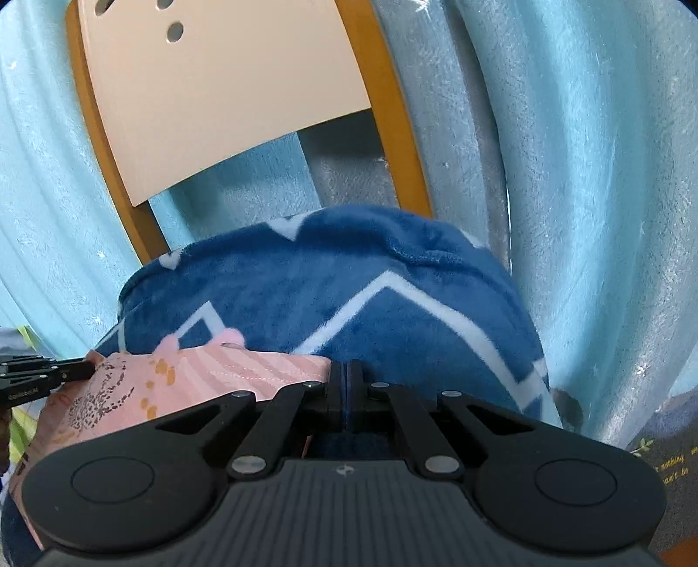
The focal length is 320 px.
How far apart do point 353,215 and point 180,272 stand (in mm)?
191

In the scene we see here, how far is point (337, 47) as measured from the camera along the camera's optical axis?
0.646 ft

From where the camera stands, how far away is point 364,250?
23.3 cm

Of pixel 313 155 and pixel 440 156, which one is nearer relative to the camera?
pixel 440 156

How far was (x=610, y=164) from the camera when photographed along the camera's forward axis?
0.182 meters

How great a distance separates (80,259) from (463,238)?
51.5cm

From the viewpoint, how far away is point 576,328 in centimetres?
29.9

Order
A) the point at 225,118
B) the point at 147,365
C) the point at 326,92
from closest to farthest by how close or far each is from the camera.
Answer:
the point at 147,365 → the point at 326,92 → the point at 225,118

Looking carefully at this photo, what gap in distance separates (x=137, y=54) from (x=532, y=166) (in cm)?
40.6

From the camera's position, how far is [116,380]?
0.598 ft

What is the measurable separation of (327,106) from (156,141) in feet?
0.664

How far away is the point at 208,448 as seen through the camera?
0.061 m

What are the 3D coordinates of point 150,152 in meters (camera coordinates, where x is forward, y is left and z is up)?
(0.296, 0.222, 0.161)

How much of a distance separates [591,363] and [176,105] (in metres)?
0.537

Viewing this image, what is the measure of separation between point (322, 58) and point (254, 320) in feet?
0.681

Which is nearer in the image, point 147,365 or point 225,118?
point 147,365

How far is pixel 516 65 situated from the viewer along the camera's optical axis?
158mm

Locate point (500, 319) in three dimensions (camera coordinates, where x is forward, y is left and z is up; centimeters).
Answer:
(17.1, -8.8, -1.4)

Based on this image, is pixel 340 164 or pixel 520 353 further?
pixel 340 164

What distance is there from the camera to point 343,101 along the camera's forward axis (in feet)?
0.736

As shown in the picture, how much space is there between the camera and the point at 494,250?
1.005ft

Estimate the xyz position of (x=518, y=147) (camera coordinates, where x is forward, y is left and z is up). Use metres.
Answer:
(0.206, -0.132, 0.112)

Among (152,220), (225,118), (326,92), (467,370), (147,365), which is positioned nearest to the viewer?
(467,370)
